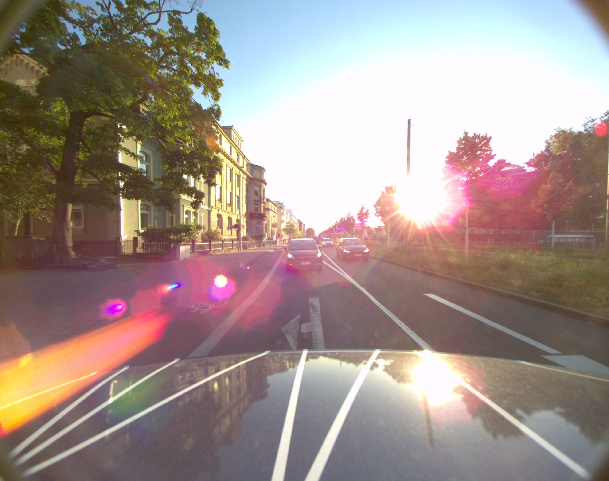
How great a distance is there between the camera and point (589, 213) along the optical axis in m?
38.0

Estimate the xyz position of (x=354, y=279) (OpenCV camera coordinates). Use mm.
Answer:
(1993, 1479, 8726)

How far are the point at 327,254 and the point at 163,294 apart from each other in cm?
1648

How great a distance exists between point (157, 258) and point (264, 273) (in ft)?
25.8

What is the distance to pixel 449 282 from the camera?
7.12 metres

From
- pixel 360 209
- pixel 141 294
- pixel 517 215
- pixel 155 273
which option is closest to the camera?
pixel 141 294

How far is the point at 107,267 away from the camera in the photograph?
31.1 ft

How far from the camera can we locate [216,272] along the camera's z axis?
11020 millimetres

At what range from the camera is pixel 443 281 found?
743 centimetres

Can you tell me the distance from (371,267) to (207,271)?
871cm

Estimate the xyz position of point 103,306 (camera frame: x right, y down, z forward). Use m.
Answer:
(-4.98, 1.57, 5.26)

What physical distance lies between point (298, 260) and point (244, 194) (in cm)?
3237

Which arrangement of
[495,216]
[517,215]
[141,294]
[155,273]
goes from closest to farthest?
[141,294]
[155,273]
[495,216]
[517,215]

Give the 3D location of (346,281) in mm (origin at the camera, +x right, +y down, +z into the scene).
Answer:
(1615, 1495, 8369)

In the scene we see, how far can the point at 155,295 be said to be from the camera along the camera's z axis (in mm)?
6497

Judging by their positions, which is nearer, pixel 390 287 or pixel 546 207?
pixel 390 287

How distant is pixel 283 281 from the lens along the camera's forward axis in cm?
865

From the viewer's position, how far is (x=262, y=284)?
814 cm

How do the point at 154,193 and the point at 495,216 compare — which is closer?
the point at 154,193

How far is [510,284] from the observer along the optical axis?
641cm

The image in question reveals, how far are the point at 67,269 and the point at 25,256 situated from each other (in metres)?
2.34

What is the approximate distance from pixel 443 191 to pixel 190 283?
11.1 metres

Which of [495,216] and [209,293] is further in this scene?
[495,216]
